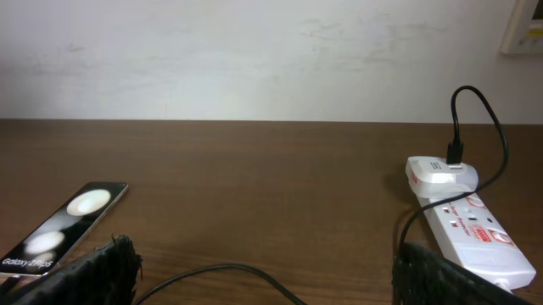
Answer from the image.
proximity winner the spot at pixel (377, 139) vs the spot at pixel (182, 74):
The spot at pixel (377, 139).
farther object (the spot at pixel (107, 130) | the spot at pixel (254, 183)):
The spot at pixel (107, 130).
range to the spot at pixel (474, 210):
31 cm.
camera range to the spot at pixel (276, 213):
36 cm.
